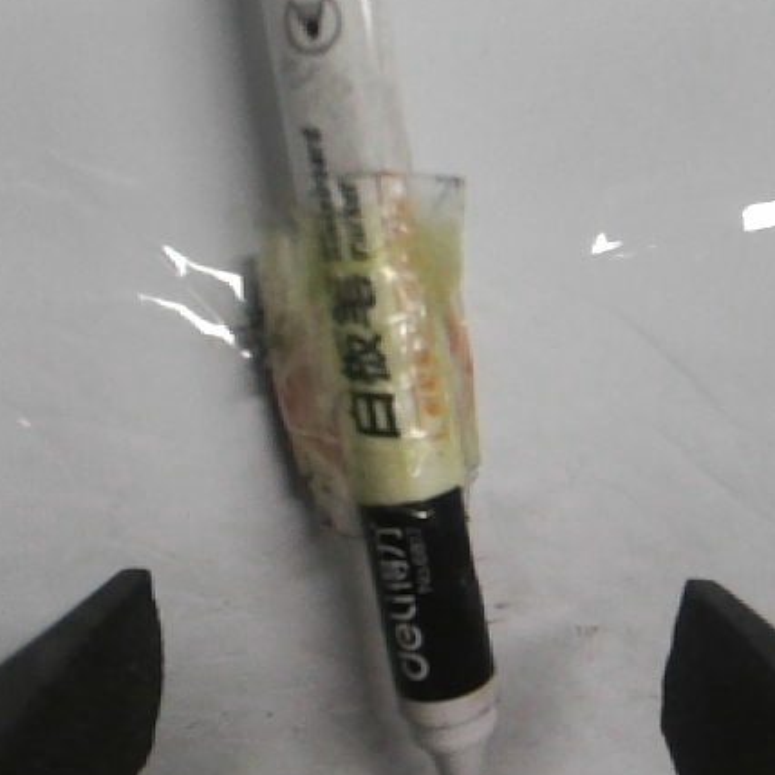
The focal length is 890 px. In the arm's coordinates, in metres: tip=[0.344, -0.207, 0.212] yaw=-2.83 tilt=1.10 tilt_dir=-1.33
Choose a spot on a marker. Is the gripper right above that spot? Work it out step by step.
Marker: at (410, 448)
Going straight down, the gripper lands at: (407, 665)
Error right in the image ≈ -0.004 m
Error up in the image ≈ 0.020 m
Image right, in the arm's axes = (cos(yaw), sin(yaw)) = (cos(-2.83), sin(-2.83)) = (-0.952, -0.307)
Image up, in the arm's axes = (-sin(yaw), cos(yaw)) = (0.307, -0.952)
Move = error right × image right + error up × image up = -0.004 × (-0.952, -0.307) + 0.020 × (0.307, -0.952) = (0.010, -0.018) m
New position = tip + move = (0.344, -0.207) + (0.010, -0.018) = (0.354, -0.225) m
Length of the move = √(0.010² + (-0.018)²) = 0.021 m
Lined up (within 0.02 m)? 0.021 ≥ 0.02, so no
